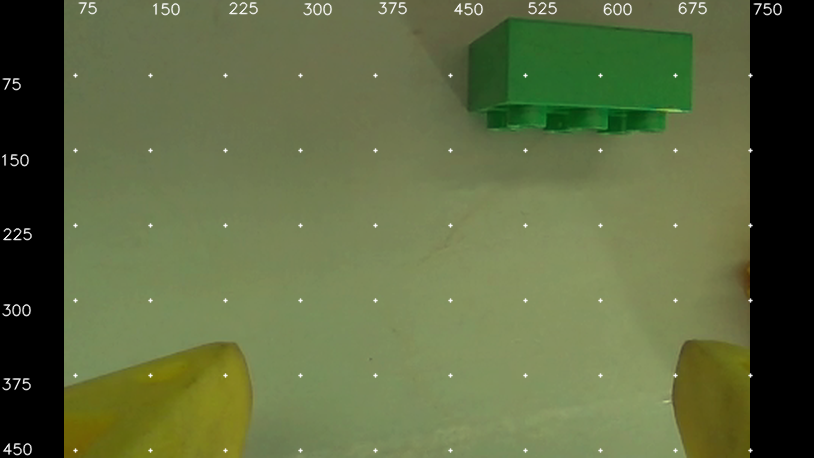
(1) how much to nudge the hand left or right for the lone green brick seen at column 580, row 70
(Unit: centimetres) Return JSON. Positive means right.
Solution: {"right_cm": 2.7}
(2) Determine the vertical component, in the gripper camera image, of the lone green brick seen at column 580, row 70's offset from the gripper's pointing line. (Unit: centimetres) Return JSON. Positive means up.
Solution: {"up_cm": 3.0}
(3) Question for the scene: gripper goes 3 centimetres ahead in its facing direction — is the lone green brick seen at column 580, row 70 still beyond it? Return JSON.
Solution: {"result": true}
